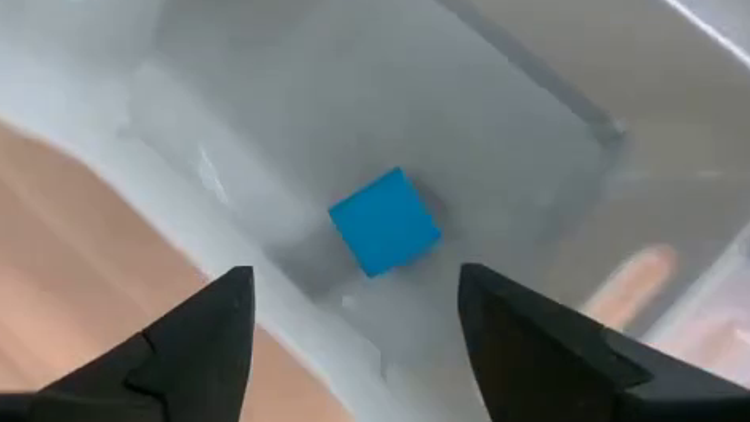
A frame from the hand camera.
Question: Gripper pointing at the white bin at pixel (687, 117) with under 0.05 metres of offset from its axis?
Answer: no

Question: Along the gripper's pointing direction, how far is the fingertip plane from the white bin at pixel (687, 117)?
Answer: 62 millimetres along the approach axis.

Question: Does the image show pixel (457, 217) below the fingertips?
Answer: No.

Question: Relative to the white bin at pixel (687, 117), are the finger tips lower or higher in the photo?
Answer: In the photo, the finger tips appear lower than the white bin at pixel (687, 117).

